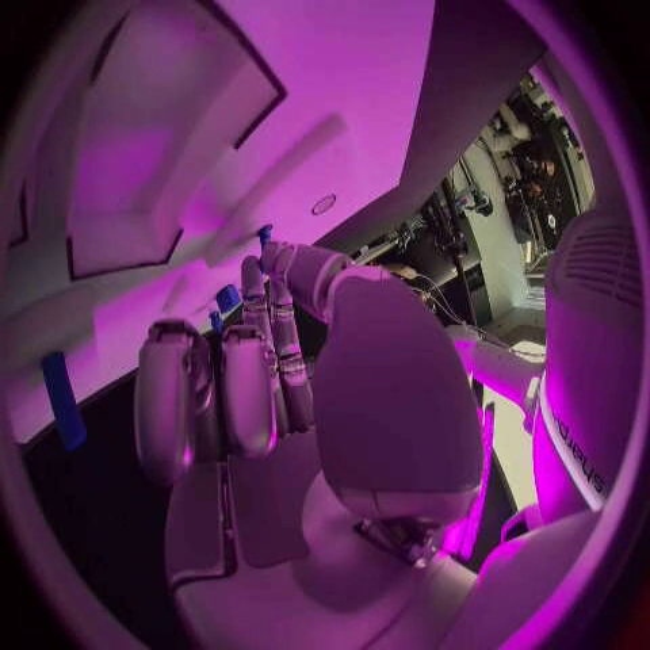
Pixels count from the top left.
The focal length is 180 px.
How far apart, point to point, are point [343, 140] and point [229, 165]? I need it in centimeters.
Roughly 6.2 centimeters.
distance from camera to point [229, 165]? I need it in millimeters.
58 millimeters, roughly.
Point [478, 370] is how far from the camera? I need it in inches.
About 14.5 inches from the camera.
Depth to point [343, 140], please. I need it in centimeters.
Depth: 8.1 centimeters.
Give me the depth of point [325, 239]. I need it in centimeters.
Around 25.7 centimeters.
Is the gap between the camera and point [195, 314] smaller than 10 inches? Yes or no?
yes
